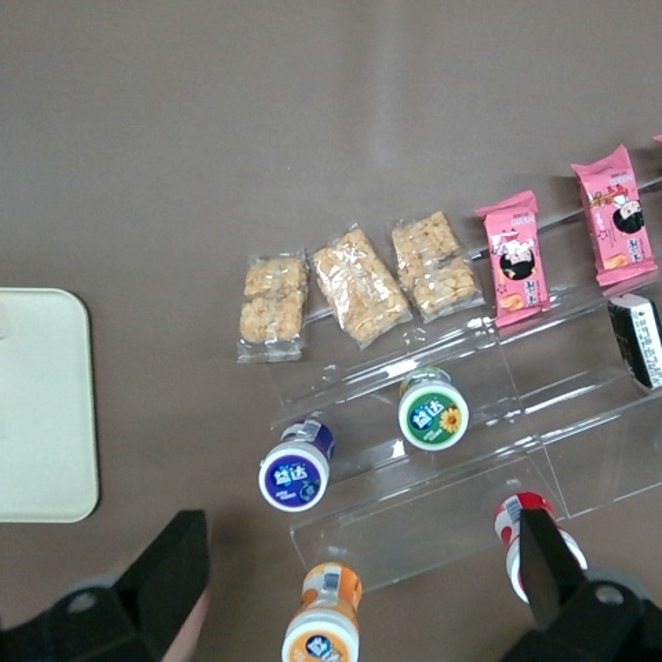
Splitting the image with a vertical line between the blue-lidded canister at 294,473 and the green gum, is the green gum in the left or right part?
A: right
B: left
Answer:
A
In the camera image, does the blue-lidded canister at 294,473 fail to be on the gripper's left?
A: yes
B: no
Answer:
B
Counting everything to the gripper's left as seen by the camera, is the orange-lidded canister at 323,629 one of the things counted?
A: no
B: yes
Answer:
B
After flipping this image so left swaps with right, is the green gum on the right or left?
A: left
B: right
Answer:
A
